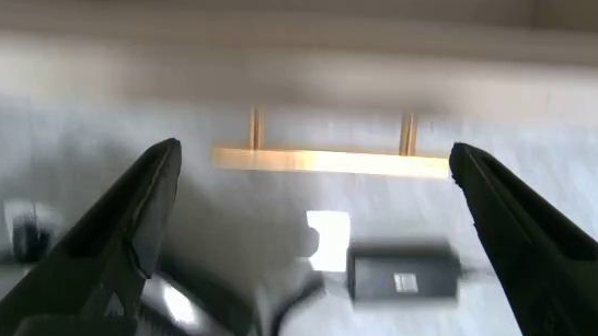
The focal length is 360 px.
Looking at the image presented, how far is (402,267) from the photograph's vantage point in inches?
27.81

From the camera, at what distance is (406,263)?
708mm

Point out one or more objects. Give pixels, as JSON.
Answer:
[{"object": "gold drawer handle", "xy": [328, 160]}]

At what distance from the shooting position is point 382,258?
707 millimetres

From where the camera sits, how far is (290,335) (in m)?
0.75

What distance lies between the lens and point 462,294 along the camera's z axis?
748 millimetres

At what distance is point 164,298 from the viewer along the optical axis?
1.420ft
